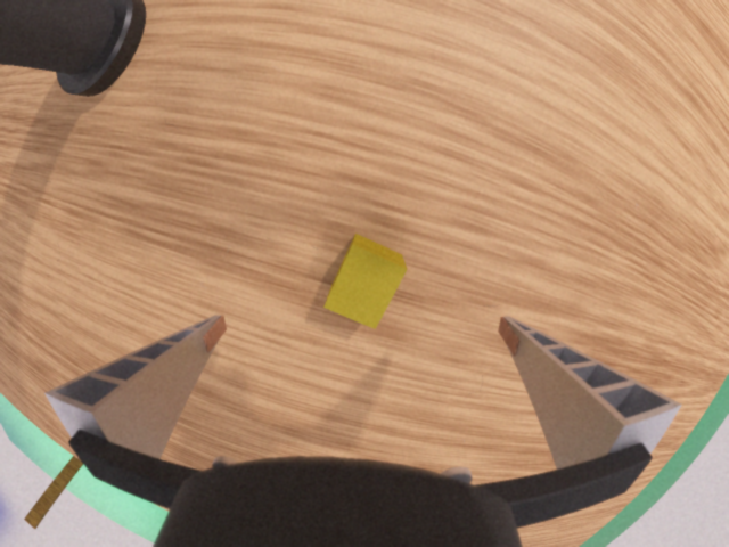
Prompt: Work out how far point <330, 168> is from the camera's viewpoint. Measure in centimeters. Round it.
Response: 17

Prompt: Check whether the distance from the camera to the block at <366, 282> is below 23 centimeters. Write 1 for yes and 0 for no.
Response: 1

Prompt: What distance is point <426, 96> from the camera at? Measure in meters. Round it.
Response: 0.16

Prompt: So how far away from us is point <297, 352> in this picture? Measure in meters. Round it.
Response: 0.21

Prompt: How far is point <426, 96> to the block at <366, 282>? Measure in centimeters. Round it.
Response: 11

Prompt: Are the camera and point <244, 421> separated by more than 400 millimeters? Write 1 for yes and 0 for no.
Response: 0

